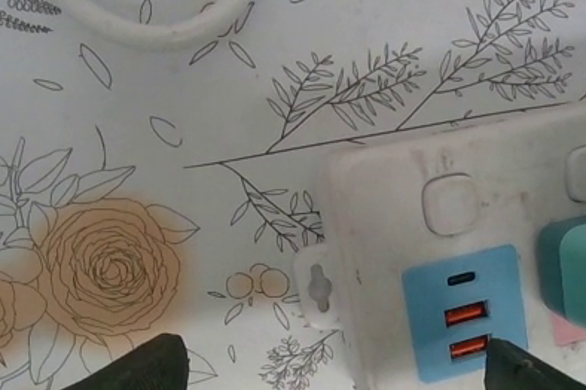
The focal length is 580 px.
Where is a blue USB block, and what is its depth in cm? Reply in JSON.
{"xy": [464, 299], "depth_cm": 16.1}
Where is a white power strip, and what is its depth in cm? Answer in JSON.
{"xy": [540, 168], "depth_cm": 15.8}
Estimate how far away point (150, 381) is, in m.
0.119
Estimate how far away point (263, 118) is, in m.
0.170
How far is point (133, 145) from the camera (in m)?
0.165
